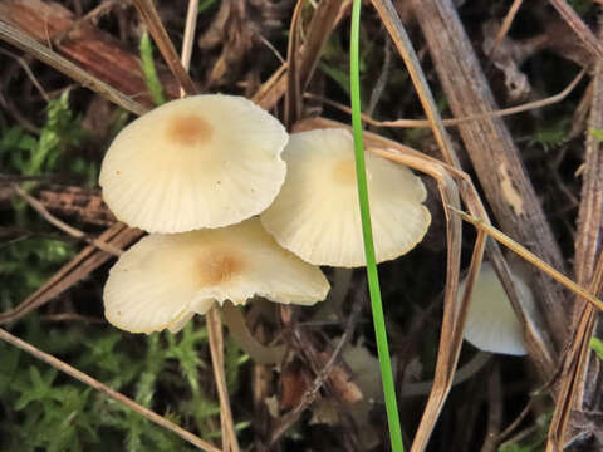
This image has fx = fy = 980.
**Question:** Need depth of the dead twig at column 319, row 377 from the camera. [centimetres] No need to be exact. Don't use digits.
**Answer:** Thirteen centimetres

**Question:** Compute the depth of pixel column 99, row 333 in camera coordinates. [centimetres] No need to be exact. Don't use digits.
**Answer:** Fifteen centimetres

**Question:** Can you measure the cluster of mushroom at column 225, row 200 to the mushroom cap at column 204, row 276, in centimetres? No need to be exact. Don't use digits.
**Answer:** One centimetre

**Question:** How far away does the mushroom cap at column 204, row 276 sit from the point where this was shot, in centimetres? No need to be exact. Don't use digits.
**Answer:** Twelve centimetres

